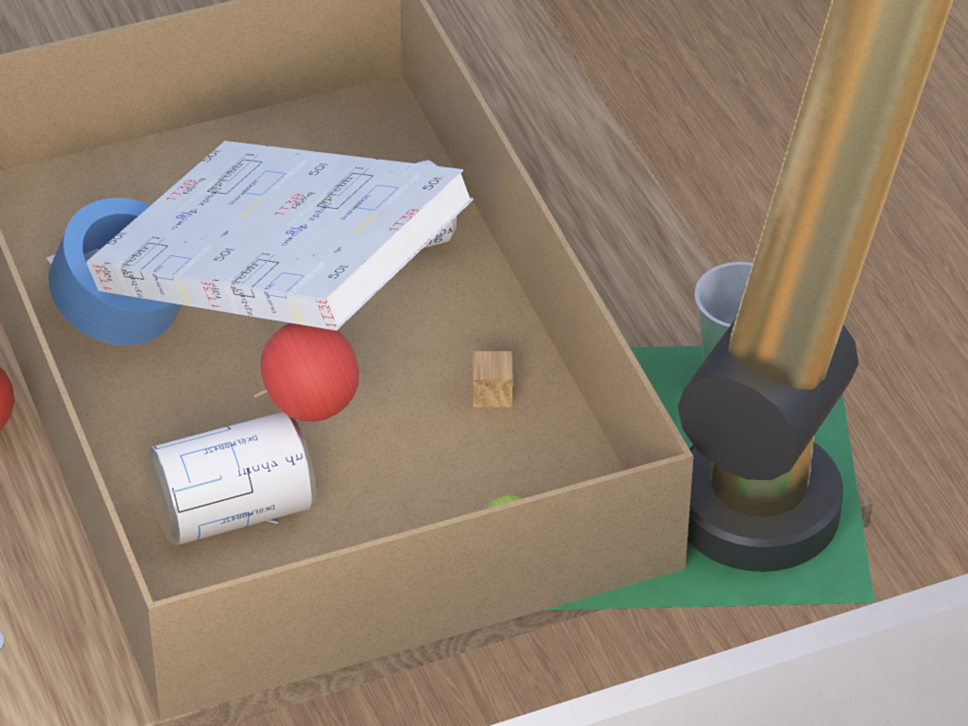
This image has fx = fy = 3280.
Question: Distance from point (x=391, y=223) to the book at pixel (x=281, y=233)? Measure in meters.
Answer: Approximately 0.09 m.

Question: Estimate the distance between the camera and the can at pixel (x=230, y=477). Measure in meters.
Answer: Approximately 2.36 m.

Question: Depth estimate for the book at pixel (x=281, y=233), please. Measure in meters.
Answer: Approximately 2.42 m.

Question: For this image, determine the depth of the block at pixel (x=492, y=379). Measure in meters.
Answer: Approximately 2.49 m.

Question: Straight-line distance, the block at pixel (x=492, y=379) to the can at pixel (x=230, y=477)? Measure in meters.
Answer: Approximately 0.24 m.

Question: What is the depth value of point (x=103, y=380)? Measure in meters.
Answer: Approximately 2.53 m.

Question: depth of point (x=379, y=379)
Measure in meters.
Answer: Approximately 2.53 m.

